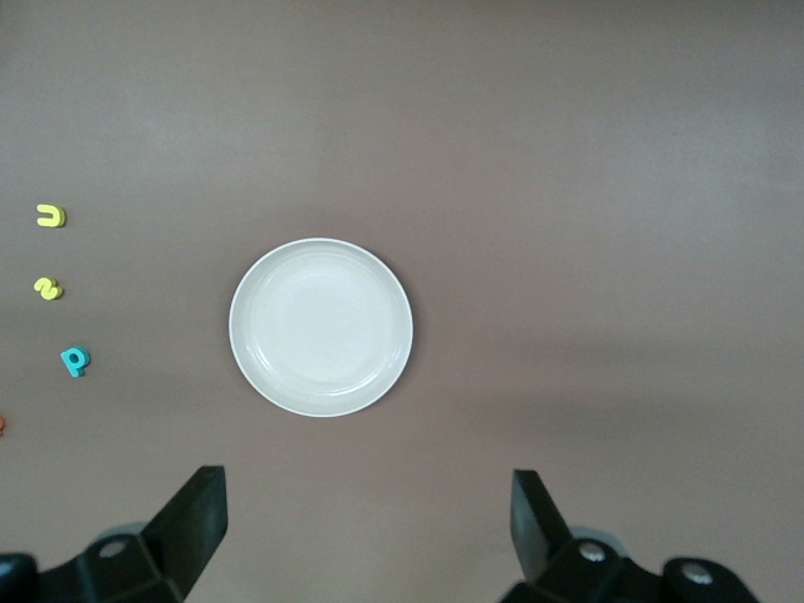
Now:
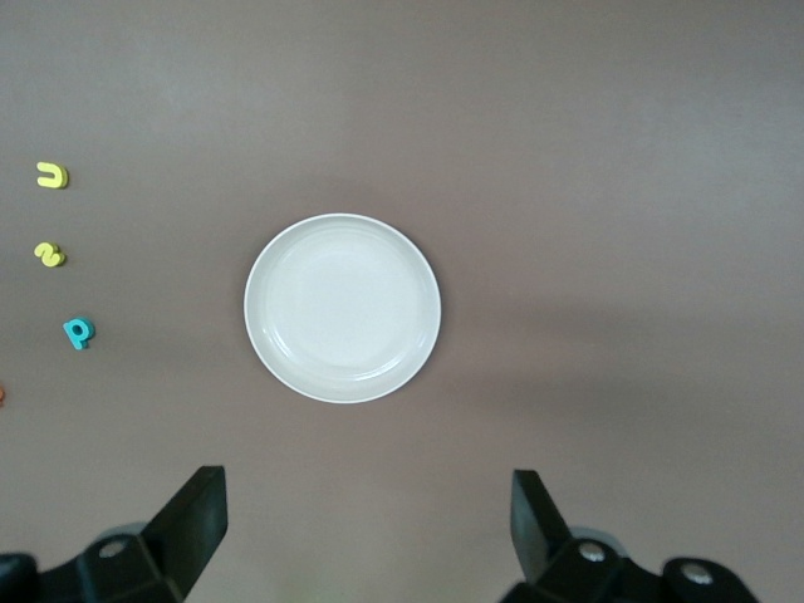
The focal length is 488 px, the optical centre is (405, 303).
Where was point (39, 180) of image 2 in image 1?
[39, 220]
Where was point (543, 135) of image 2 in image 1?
[498, 159]
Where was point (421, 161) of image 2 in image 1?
[388, 188]
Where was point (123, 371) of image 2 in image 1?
[118, 396]
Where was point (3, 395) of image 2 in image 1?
[3, 424]
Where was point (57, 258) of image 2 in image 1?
[55, 291]
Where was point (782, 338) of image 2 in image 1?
[738, 337]
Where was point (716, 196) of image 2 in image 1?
[663, 207]
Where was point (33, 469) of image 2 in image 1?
[31, 496]
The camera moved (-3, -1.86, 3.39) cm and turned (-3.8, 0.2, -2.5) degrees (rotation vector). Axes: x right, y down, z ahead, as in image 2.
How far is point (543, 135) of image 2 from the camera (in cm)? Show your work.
In image 1: (498, 159)
Lens distortion: small
Corrected for the turn = (498, 159) rotated by (3.8, -0.2, 2.5) degrees = (505, 127)
Shift in x = 505 - 543 = -38 px
Pixels from centre = 505 - 405 = 100 px
Depth = (focal length × move right - pixels from centre × move ahead) / shift = (488 × (-3) - 100 × 3.39) / (-38) = (-1464 - 339) / (-38) = -1803 / (-38) = 47.4 cm
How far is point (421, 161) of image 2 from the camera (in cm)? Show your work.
In image 1: (388, 188)
Lens distortion: small
Corrected for the turn = (388, 188) rotated by (3.8, -0.2, 2.5) degrees = (392, 153)
Shift in x = 392 - 421 = -29 px
Pixels from centre = 392 - 405 = -13 px
Depth = (focal length × move right - pixels from centre × move ahead) / shift = (488 × (-3) - (-13) × 3.39) / (-29) = (-1464 - (-44.07)) / (-29) = -1419.93 / (-29) = 49.0 cm
